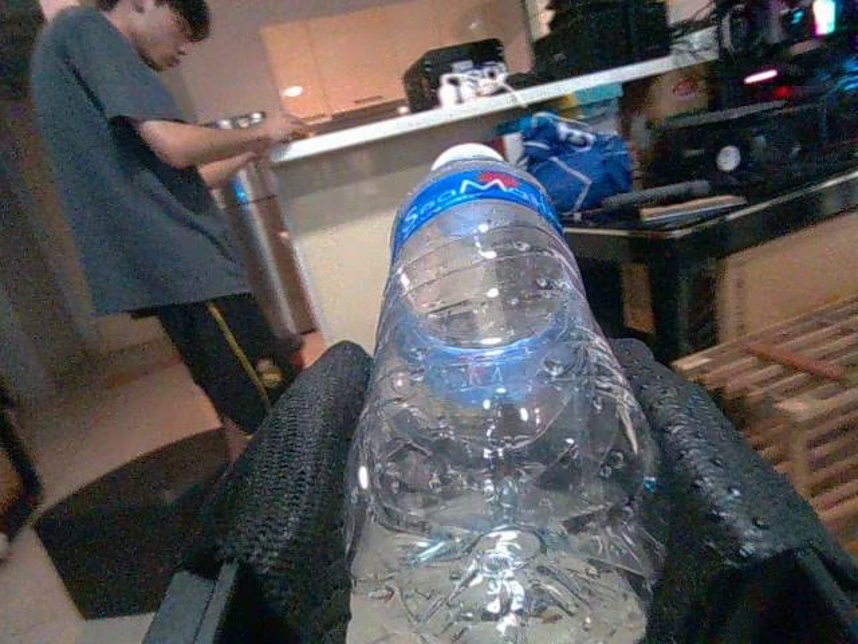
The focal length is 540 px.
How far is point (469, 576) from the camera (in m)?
0.068
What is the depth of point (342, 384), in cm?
8.3
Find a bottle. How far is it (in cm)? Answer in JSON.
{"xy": [502, 462], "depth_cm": 7.0}
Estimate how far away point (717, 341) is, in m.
0.951
